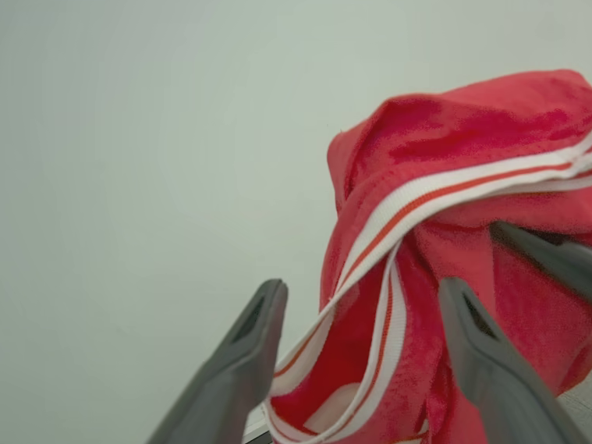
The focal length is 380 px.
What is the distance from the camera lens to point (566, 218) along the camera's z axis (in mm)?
133

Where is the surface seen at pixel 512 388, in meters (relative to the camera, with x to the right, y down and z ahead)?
(0.041, 0.032, 0.064)

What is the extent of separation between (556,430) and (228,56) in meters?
0.59

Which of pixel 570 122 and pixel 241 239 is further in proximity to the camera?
pixel 241 239

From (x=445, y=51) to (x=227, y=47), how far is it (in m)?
0.43

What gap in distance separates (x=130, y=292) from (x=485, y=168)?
0.57 m

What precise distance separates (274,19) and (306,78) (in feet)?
0.30

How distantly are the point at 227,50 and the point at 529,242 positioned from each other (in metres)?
0.53

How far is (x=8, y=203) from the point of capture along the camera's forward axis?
503mm

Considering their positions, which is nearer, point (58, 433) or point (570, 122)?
point (570, 122)

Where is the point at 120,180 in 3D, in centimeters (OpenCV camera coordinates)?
(-23.1, -5.3, 55.1)

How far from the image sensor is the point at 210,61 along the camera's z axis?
0.56 m

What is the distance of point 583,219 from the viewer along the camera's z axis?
5.16 inches

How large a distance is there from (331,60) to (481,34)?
364 mm

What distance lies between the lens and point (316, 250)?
2.360 feet

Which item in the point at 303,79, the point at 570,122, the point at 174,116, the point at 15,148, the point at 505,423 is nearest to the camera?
the point at 505,423

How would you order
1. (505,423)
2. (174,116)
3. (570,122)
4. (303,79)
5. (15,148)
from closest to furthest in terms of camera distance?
(505,423) < (570,122) < (15,148) < (174,116) < (303,79)

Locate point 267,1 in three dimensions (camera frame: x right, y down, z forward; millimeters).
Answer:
(-37, -309, 571)

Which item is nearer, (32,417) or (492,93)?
(492,93)

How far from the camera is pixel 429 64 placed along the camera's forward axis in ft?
2.37

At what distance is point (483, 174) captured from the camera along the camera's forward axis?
125 mm

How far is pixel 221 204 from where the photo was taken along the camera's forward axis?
0.62 metres

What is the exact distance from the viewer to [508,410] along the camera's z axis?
0.201 feet
